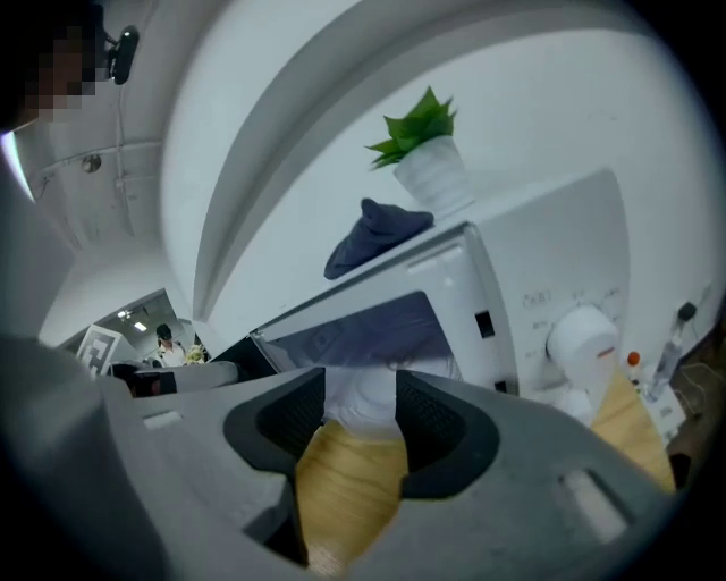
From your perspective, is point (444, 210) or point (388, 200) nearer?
point (444, 210)

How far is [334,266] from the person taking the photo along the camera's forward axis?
0.219 metres

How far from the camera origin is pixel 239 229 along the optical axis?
69.5 centimetres

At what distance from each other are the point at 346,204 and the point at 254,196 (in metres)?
0.439

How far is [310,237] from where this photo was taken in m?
0.523

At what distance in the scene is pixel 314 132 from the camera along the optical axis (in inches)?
14.79

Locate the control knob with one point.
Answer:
(584, 339)

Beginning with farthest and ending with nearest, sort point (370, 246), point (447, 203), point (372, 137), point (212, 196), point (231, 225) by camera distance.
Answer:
point (231, 225), point (212, 196), point (372, 137), point (447, 203), point (370, 246)

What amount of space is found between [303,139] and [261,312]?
853 mm

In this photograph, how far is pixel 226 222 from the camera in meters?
0.656

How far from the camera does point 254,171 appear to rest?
0.485 metres

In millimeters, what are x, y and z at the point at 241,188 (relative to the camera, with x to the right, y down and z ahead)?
(-467, -388, 523)

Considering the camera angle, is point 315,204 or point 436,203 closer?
point 436,203

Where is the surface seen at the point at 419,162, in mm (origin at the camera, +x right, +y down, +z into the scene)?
(73, -164, 186)

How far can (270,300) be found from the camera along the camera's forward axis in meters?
0.782

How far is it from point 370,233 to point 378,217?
15 millimetres

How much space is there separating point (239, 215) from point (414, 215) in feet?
2.726

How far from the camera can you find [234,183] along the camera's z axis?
0.473m
